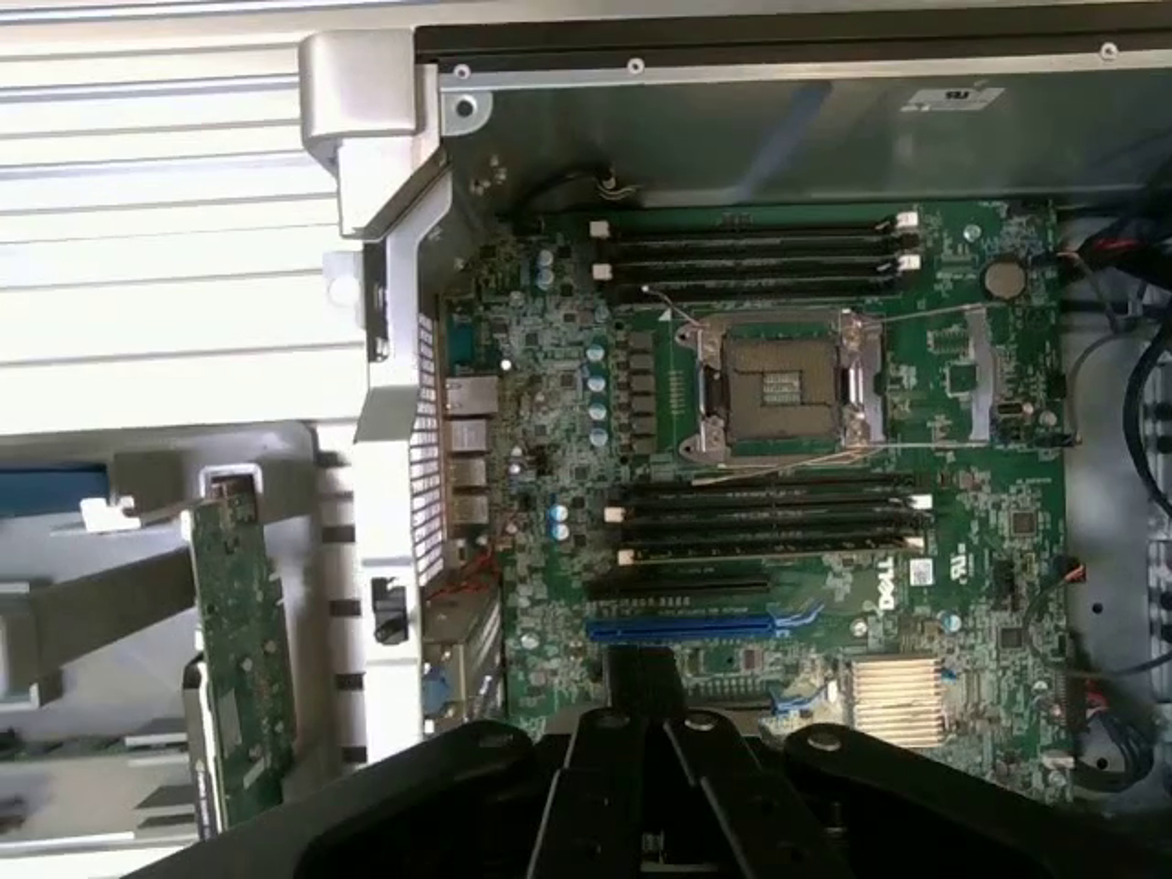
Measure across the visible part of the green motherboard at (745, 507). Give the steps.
True span ~ 28.5 cm
Edges: (492, 513), (1063, 500)
Span in the image = sqrt((1063 - 492)**2 + (513 - 500)**2) = 571 px
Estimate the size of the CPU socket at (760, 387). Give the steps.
True span ~ 8.5 cm
Edges: (698, 389), (873, 385)
Span in the image = sqrt((873 - 698)**2 + (389 - 385)**2) = 175 px
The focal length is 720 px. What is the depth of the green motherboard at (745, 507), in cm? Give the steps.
Depth = focal length * true span / span in the image = 720 * 28.5 / 571 = 35.9 cm
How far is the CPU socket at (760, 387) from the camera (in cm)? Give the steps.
Depth = focal length * true span / span in the image = 720 * 8.5 / 175 = 35.0 cm
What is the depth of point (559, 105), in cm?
21.9
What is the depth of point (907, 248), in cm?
33.9
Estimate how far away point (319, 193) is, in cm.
37.4
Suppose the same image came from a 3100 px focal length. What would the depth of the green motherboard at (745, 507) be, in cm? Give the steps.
Depth = focal length * true span / span in the image = 3100 * 28.5 / 571 = 154.7 cm
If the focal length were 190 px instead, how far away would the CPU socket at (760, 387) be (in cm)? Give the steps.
Depth = focal length * true span / span in the image = 190 * 8.5 / 175 = 9.2 cm
